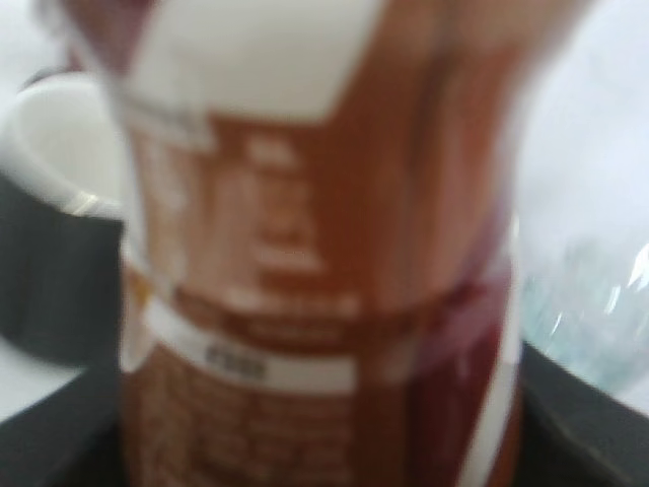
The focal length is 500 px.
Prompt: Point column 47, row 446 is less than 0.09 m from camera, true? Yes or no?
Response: yes

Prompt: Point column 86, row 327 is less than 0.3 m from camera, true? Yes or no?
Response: yes

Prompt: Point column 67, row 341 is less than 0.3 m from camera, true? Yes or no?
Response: yes

